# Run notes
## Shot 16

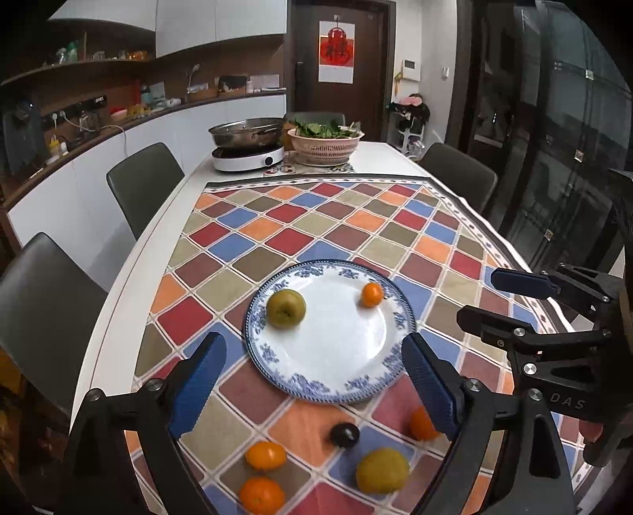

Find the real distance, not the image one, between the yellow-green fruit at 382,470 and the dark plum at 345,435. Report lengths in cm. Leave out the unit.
5.2
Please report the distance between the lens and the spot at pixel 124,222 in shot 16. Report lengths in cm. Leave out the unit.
93.5
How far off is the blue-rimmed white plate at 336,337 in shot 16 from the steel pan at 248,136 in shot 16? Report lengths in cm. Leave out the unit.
62.5
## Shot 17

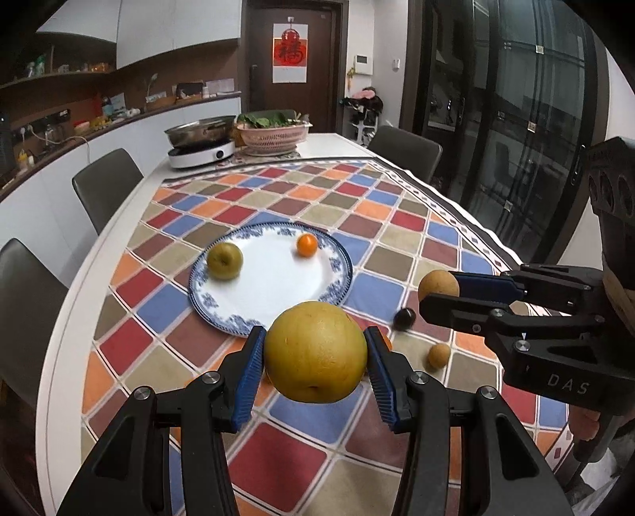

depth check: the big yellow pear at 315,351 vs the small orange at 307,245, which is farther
small orange
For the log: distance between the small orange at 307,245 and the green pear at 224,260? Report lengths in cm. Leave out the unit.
11.5
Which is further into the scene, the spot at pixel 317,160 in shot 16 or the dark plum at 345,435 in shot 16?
spot at pixel 317,160 in shot 16
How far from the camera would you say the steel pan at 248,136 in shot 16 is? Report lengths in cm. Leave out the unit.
62.8
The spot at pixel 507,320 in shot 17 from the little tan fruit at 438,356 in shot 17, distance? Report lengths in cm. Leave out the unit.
15.0
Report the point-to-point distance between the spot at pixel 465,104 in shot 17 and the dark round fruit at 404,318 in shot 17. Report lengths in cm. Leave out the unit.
169.3
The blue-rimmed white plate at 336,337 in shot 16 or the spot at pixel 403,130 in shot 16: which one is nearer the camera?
blue-rimmed white plate at 336,337 in shot 16
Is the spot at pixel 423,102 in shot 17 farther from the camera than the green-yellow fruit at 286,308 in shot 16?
yes
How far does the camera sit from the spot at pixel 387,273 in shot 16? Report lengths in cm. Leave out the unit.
38.0
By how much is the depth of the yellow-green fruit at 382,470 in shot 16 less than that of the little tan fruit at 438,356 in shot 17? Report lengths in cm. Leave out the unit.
7.1
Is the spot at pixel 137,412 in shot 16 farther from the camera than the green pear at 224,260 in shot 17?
no
